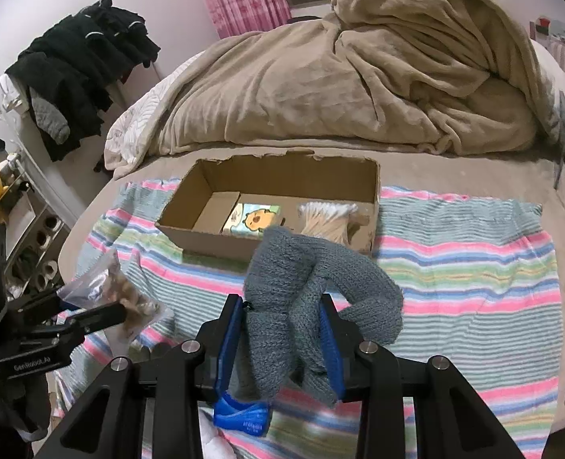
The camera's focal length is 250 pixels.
Range to the grey knitted sock seen at (302,290)?
[A] 0.113 meters
[B] 0.068 meters
A

For the spot at (133,332) and the cartoon-printed packet seen at (254,220), whose distance to the camera is larger?
[A] the cartoon-printed packet seen at (254,220)
[B] the spot at (133,332)
A

What's the depth of the rumpled tan duvet seen at (362,78) in this frame?
[A] 0.373 meters
[B] 0.257 meters
A

Which of the two, the blue packet seen at (242,412) or the open cardboard box seen at (211,237), is further from the camera?
[A] the open cardboard box
[B] the blue packet
A

